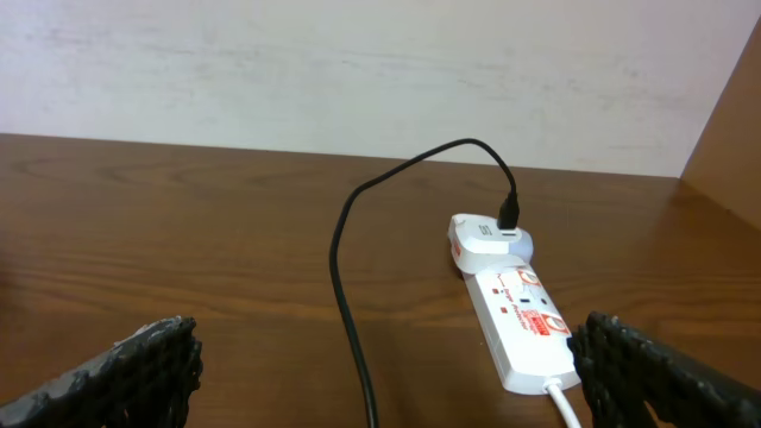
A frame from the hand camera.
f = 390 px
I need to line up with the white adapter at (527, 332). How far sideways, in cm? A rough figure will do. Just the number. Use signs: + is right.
12
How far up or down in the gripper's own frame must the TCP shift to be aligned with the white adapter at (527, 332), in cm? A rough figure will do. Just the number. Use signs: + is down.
14
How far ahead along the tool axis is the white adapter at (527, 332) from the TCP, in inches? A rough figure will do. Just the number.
6
